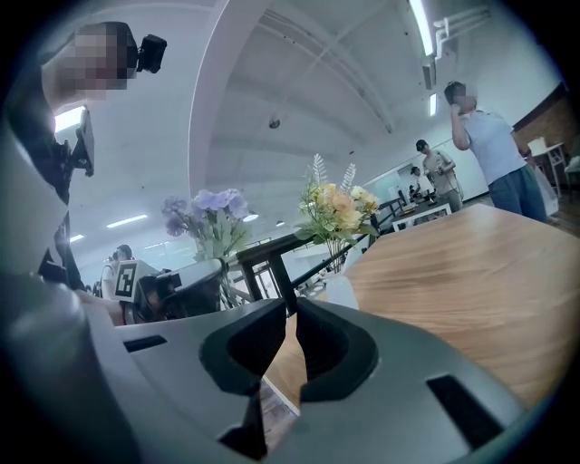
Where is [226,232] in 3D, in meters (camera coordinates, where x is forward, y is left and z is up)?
(0.242, 0.121, -0.004)

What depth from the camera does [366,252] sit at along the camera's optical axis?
78.0 centimetres

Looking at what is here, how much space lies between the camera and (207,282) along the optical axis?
165 mm

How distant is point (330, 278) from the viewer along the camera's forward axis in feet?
0.967

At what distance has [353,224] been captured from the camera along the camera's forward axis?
0.228m

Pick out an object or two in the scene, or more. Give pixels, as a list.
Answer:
- vase [341, 291]

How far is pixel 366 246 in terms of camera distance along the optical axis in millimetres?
4074

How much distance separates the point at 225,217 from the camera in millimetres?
243

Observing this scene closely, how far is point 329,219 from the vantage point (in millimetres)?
231

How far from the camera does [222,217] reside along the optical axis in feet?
0.793
